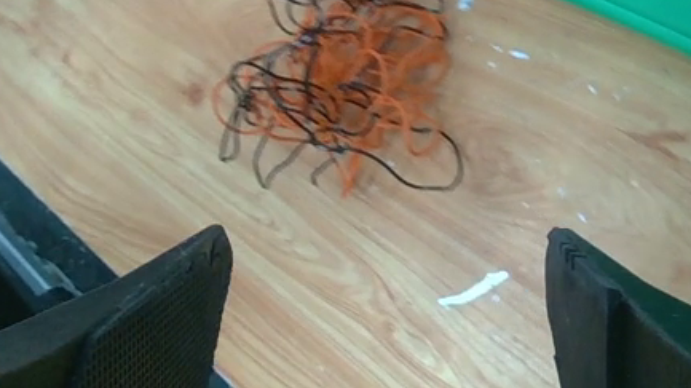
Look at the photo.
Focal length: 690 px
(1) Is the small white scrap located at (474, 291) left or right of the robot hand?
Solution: right
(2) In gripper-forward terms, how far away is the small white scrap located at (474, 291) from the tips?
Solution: 2.7 in
